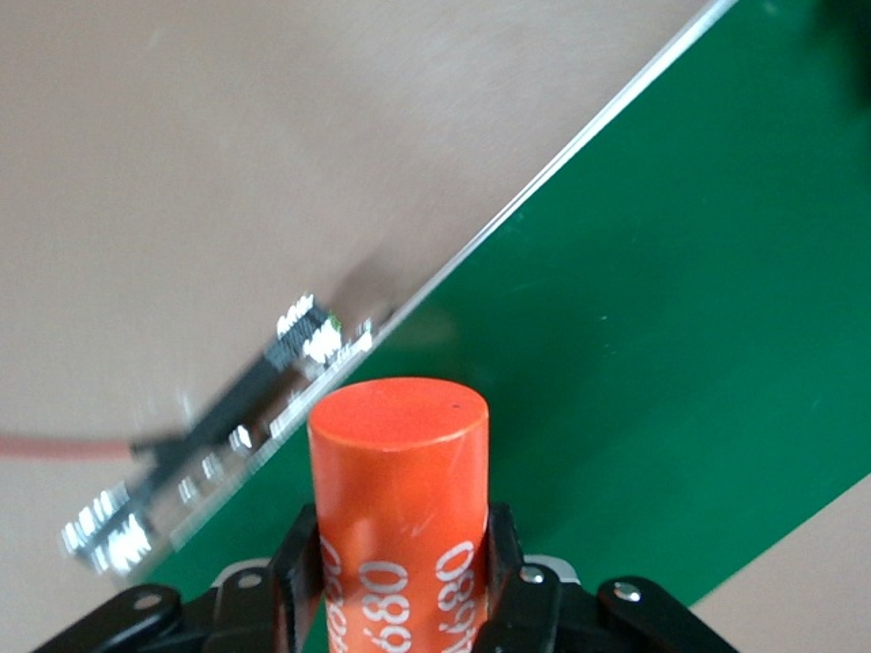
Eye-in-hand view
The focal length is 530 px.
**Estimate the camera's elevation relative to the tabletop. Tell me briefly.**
It's 22.9 centimetres up.

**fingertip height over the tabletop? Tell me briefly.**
The tips are 8.5 centimetres up.

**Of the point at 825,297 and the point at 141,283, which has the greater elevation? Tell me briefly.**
It's the point at 825,297.

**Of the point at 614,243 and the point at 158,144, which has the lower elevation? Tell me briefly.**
It's the point at 158,144.

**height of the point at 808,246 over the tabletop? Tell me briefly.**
Its height is 7.0 centimetres.

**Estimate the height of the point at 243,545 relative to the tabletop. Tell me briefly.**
It's 6.8 centimetres up.

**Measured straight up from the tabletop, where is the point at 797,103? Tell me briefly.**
It's 6.9 centimetres up.

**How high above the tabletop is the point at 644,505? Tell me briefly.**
Its height is 7.0 centimetres.

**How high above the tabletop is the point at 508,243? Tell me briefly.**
Its height is 6.9 centimetres.

